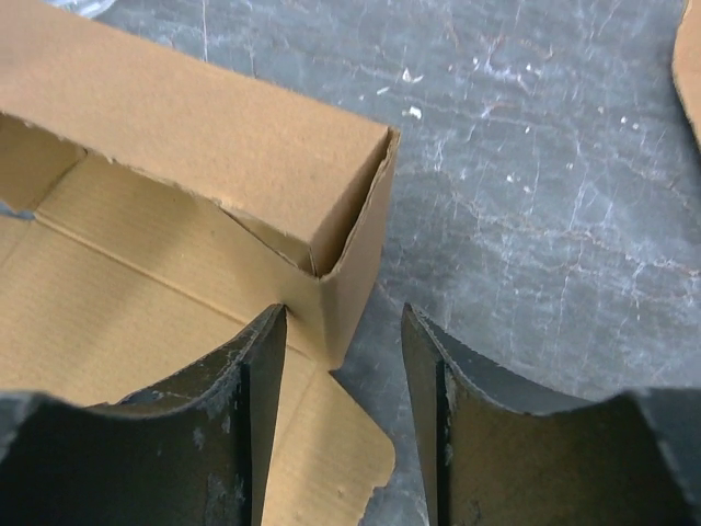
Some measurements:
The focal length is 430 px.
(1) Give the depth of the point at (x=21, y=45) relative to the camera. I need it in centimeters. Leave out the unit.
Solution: 13.4
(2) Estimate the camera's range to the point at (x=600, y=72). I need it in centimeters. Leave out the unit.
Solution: 24.8
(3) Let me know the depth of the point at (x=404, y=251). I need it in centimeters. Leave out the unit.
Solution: 21.9
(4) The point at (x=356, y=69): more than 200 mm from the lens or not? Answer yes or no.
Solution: yes
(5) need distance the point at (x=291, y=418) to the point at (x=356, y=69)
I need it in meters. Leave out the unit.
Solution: 0.195
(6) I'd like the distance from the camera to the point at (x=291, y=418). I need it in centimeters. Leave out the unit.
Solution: 19.5
